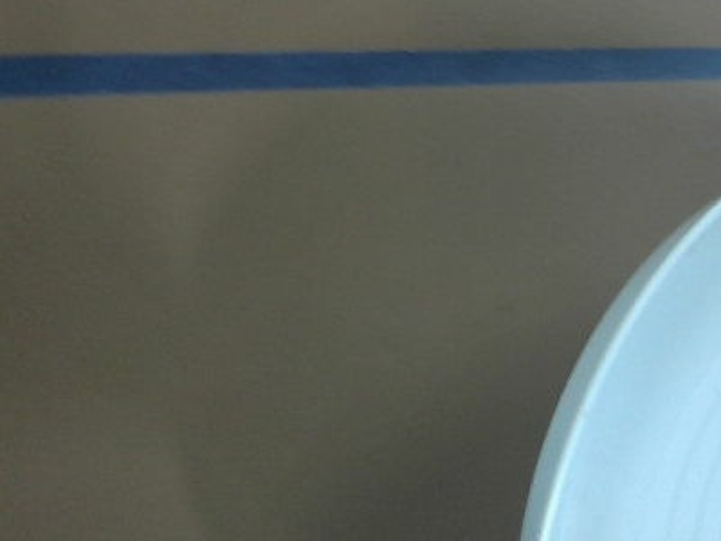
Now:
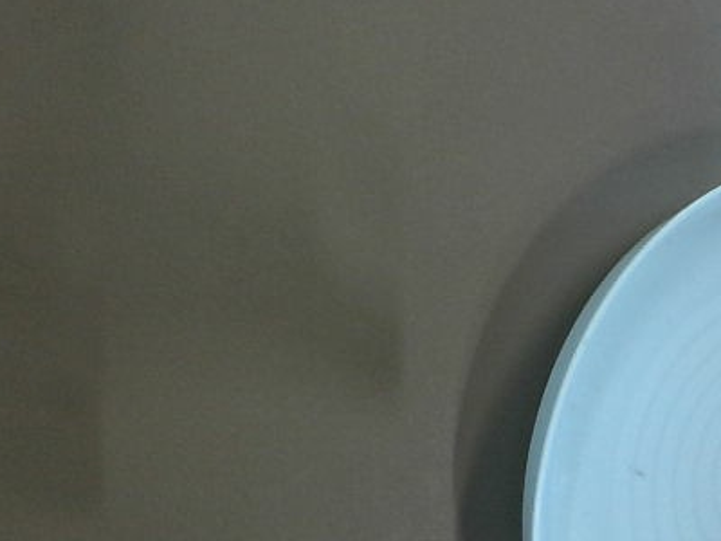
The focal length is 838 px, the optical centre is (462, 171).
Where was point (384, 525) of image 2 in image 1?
out of view
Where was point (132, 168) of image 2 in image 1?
hidden
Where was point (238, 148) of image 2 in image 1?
hidden
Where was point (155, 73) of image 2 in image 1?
hidden
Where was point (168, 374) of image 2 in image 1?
out of view
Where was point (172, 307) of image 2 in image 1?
hidden
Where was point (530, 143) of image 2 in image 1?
out of view
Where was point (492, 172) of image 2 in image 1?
out of view
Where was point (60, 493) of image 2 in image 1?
out of view
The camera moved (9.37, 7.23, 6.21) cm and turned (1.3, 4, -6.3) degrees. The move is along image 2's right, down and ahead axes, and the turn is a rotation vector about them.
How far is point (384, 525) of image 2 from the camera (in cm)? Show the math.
Match in image 1: out of view, so can't triangulate
Depth ≈ 20.4 cm
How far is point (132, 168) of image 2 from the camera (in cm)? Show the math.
Match in image 1: hidden, so can't triangulate
Depth ≈ 18.1 cm
